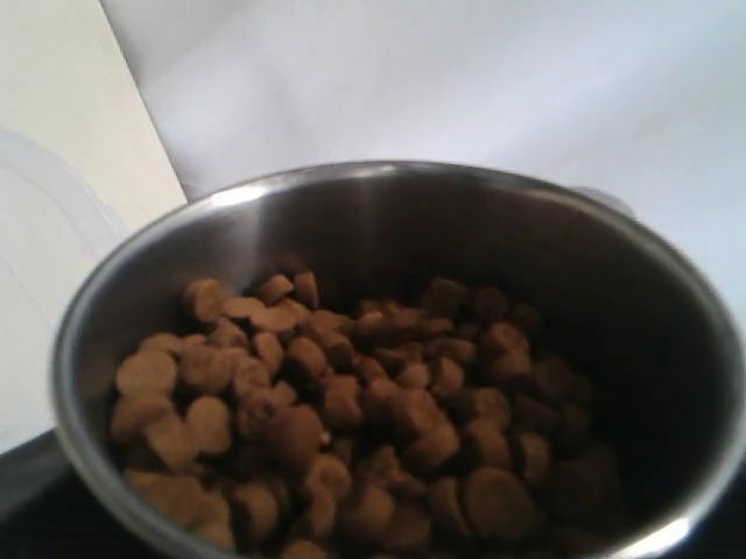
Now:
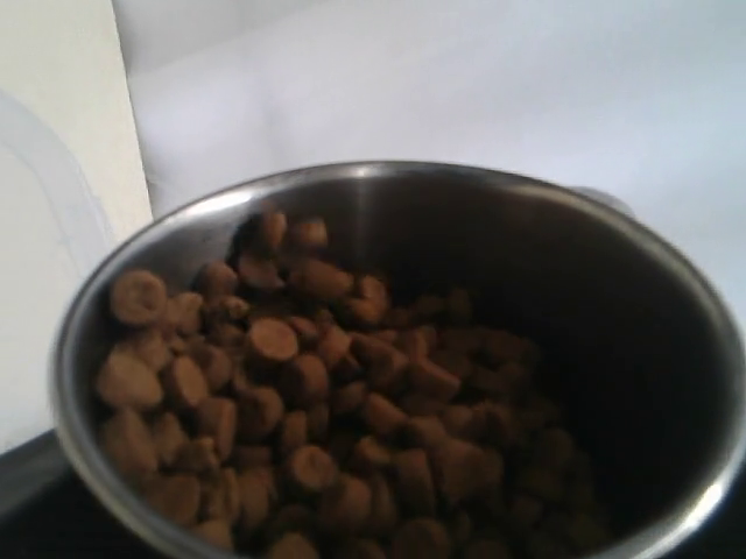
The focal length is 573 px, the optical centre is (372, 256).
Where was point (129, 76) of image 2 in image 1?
[141, 88]
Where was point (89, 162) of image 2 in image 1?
[123, 179]
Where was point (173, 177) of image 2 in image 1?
[203, 175]
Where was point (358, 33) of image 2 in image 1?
out of view
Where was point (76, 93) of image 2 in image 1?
[96, 118]
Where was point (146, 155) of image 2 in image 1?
[174, 160]
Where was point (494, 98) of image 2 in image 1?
[484, 17]
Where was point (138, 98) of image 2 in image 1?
[153, 108]
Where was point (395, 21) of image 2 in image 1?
out of view
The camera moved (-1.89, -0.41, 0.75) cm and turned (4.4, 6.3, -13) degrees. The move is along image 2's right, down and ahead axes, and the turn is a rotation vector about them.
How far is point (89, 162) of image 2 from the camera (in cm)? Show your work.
In image 1: (123, 179)
Lens distortion: small
Without the rotation = (123, 179) rotated by (-4.4, -6.3, 13) degrees = (68, 157)
Disparity in x = 68 - 89 = -21 px
Pixels from centre = 68 - 372 = -304 px
Depth = (focal length * move right - pixels from centre * move ahead) / disparity = (573 * (-1.89) - (-304) * 0.75) / (-21) = (-1082.97 - (-228)) / (-21) = -854.97 / (-21) = 40.7 cm
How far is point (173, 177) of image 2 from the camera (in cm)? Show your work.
In image 1: (203, 175)
Lens distortion: small
Without the rotation = (203, 175) rotated by (-4.4, -6.3, 13) degrees = (153, 173)
Disparity in x = 153 - 173 = -20 px
Pixels from centre = 153 - 372 = -219 px
Depth = (focal length * move right - pixels from centre * move ahead) / disparity = (573 * (-1.89) - (-219) * 0.75) / (-20) = (-1082.97 - (-164.25)) / (-20) = -918.72 / (-20) = 45.9 cm
